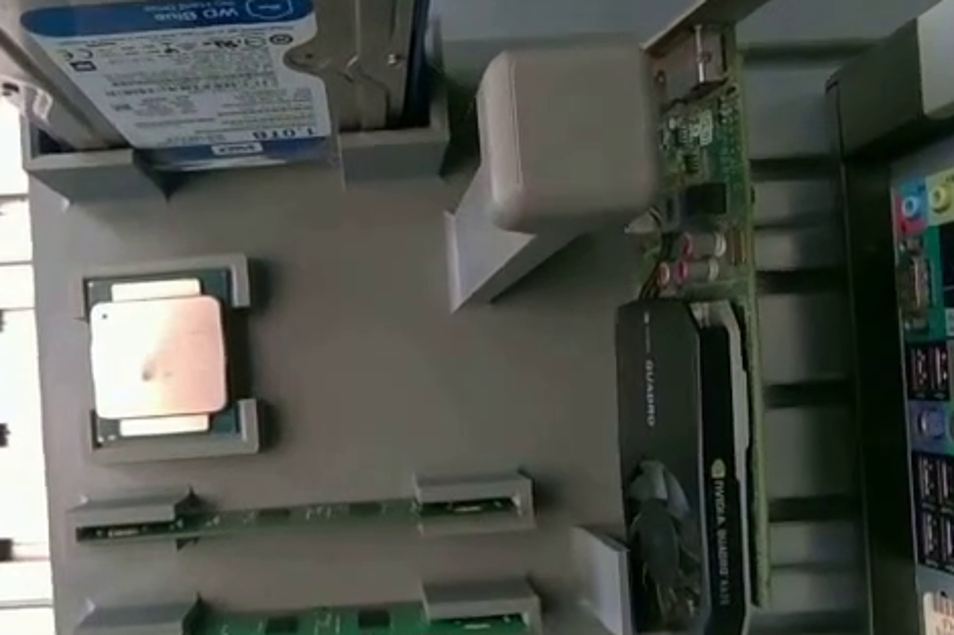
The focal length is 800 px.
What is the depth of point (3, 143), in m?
0.280
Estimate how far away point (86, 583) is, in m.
0.269
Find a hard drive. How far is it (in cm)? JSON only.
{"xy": [182, 33], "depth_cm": 16.8}
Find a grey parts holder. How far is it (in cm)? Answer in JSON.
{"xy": [332, 377], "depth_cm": 26.9}
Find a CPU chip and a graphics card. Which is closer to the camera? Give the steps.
CPU chip: at (153, 357), depth ≈ 25.6 cm
Graphics card: at (692, 458), depth ≈ 20.0 cm
Compare the depths: 20.0 < 25.6
Closer to the camera: graphics card
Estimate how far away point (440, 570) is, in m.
0.267
